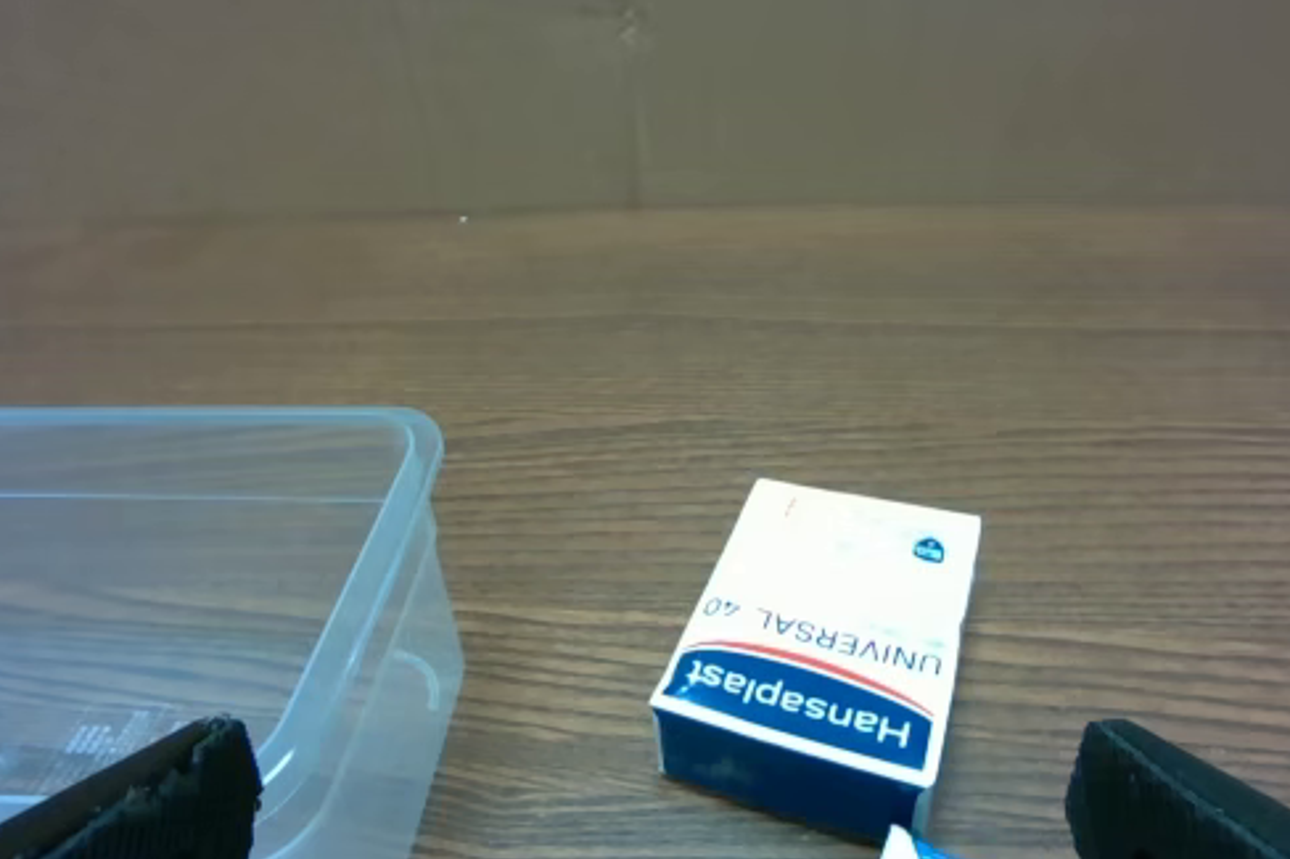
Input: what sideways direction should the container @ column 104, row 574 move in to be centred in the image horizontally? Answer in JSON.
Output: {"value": "right"}
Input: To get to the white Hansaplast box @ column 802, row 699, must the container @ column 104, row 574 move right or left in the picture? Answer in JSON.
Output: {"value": "right"}
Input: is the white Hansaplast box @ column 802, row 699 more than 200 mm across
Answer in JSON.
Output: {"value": false}
